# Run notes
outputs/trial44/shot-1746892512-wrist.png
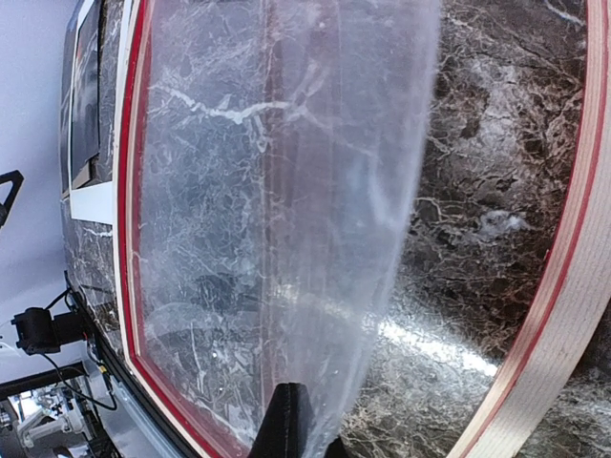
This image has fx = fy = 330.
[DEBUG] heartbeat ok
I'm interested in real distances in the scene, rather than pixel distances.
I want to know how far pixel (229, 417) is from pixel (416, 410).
About 6.3 in
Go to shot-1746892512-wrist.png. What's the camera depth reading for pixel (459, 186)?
About 4.1 in
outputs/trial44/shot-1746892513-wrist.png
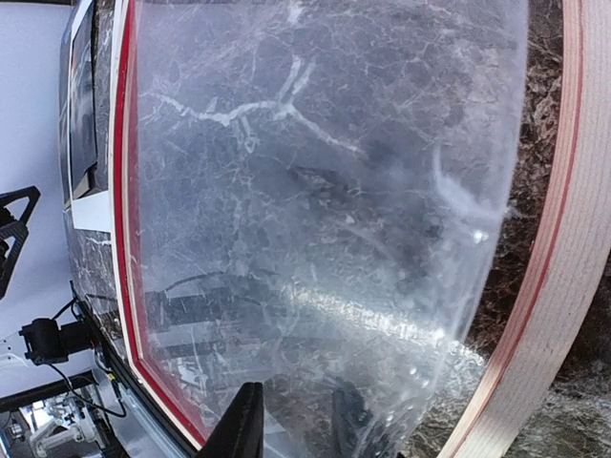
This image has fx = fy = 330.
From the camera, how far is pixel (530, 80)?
About 3.0 in
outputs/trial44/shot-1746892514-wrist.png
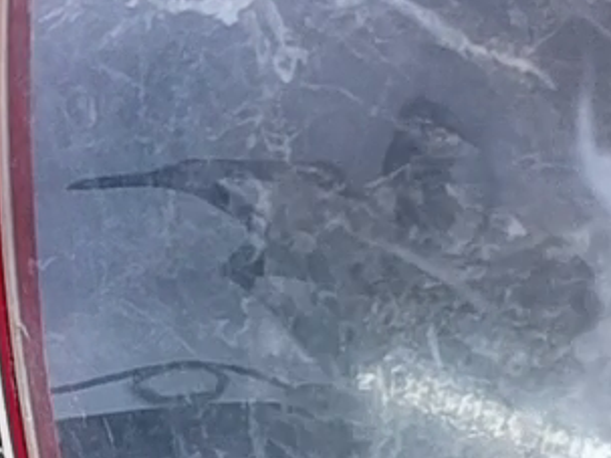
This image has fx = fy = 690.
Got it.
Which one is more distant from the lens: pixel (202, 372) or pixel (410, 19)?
Pixel (202, 372)
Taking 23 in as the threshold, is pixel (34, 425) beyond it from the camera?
No
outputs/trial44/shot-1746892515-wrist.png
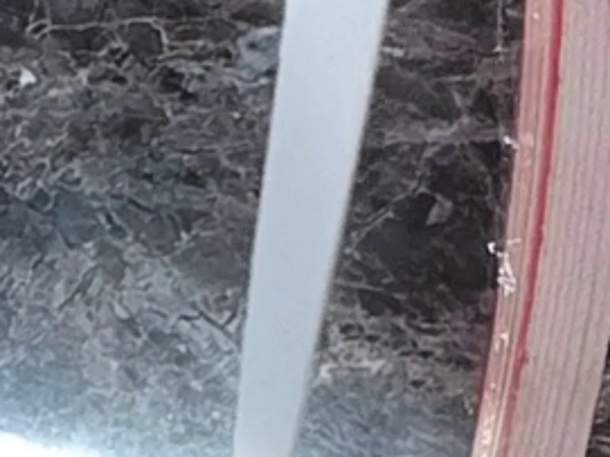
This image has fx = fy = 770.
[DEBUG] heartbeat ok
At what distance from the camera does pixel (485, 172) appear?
About 5.9 in
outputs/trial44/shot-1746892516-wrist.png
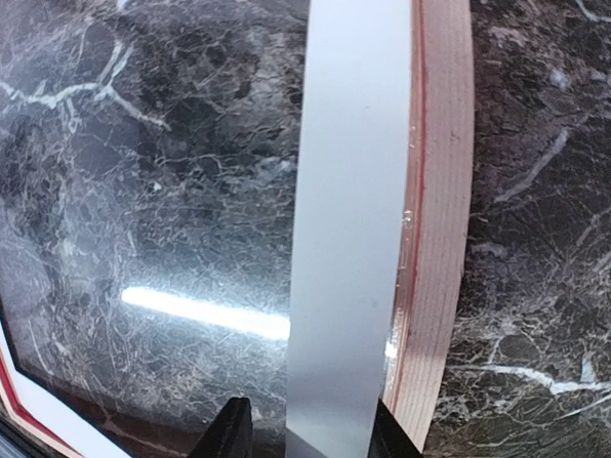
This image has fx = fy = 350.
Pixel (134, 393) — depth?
About 7.1 in
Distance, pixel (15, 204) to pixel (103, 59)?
About 4.6 in
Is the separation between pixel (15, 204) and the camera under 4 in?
No
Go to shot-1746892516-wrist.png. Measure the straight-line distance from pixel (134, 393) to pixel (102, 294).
About 2.6 in
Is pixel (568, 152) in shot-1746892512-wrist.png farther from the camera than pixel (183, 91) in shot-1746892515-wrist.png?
No
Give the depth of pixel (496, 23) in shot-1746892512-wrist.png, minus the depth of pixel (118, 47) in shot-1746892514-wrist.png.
-5.0 in
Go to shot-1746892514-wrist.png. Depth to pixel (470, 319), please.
About 5.0 in
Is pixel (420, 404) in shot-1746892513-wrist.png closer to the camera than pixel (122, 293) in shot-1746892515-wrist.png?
Yes
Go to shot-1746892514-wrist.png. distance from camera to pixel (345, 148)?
About 5.7 in
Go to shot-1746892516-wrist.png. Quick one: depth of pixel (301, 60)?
About 4.8 in
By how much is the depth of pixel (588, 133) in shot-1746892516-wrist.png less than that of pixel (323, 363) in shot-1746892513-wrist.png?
1.9 in
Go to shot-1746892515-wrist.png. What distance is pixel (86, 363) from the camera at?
About 6.6 in
